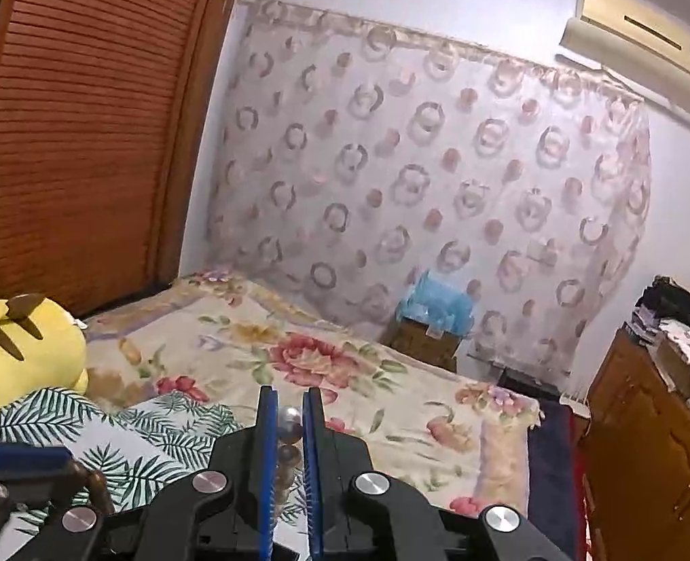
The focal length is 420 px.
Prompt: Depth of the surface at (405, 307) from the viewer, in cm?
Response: Roughly 206.3 centimetres.

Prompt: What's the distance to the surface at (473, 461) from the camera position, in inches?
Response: It's about 39.3 inches away.

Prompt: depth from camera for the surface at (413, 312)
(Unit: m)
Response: It's 2.008 metres away.

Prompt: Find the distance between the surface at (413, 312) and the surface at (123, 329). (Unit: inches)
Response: roughly 53.8 inches

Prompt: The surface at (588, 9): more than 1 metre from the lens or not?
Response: yes

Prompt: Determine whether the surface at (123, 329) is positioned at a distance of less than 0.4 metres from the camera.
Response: no

